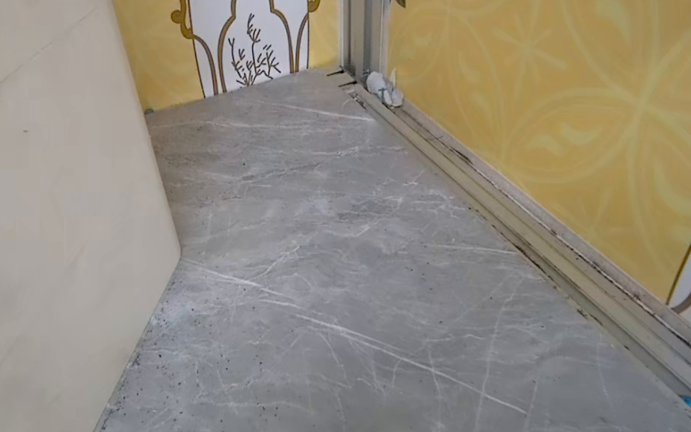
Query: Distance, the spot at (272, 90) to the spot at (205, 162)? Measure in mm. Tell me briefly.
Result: Best guess: 139 mm.
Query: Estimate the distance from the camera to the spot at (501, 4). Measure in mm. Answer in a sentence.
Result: It's 399 mm away.
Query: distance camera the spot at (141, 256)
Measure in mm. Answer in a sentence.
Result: The camera is 268 mm from the spot at (141, 256).
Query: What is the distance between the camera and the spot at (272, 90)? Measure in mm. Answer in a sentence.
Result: It's roughly 521 mm from the lens.
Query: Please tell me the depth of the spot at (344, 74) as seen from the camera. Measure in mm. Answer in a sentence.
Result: That's 550 mm.
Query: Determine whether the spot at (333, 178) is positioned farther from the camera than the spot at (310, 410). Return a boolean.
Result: True
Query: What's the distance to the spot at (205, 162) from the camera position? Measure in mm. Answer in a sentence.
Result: It's roughly 415 mm from the lens.
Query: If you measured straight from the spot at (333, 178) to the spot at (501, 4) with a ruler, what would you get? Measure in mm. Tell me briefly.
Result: Close to 165 mm.
